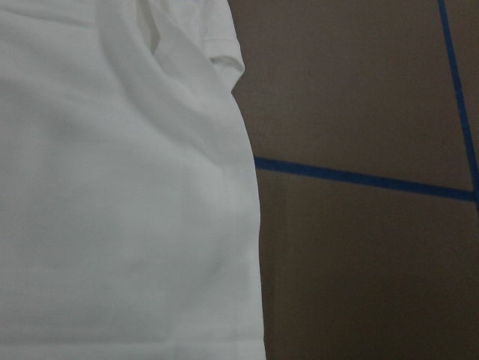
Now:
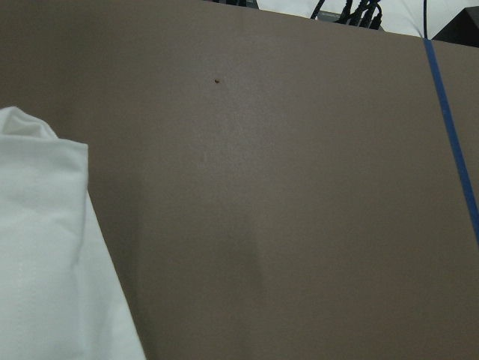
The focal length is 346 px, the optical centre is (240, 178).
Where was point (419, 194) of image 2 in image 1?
[416, 51]
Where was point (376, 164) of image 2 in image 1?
[385, 29]
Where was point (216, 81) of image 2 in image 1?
out of view
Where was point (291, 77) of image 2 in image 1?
out of view
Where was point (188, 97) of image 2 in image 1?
out of view
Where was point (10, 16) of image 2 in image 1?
out of view
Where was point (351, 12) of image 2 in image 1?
out of view
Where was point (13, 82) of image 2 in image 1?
out of view
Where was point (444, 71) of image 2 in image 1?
out of view
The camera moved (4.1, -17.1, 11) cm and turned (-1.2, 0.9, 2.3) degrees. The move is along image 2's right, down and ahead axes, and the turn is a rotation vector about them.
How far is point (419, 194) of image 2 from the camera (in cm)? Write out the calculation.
Match in image 1: (416, 51)
Lens distortion: small
With the camera's turn undone = (416, 51) rotated by (1.2, -0.9, -2.3) degrees = (405, 37)
Disparity in y = 37 - 194 = -157 px
Pixels from centre = 37 - 178 = -141 px
Depth = (focal length · move down - pixels from centre · move ahead) / disparity = (346 · (-17.1) - (-141) · 11) / (-157) = (-5916.6 - (-1551)) / (-157) = -4365.6 / (-157) = 27.8 cm
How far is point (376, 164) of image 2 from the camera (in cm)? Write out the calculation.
Match in image 1: (385, 29)
Lens distortion: small
With the camera's turn undone = (385, 29) rotated by (1.2, -0.9, -2.3) degrees = (374, 16)
Disparity in y = 16 - 164 = -148 px
Pixels from centre = 16 - 178 = -162 px
Depth = (focal length · move down - pixels from centre · move ahead) / disparity = (346 · (-17.1) - (-162) · 11) / (-148) = (-5916.6 - (-1782)) / (-148) = -4134.6 / (-148) = 27.9 cm
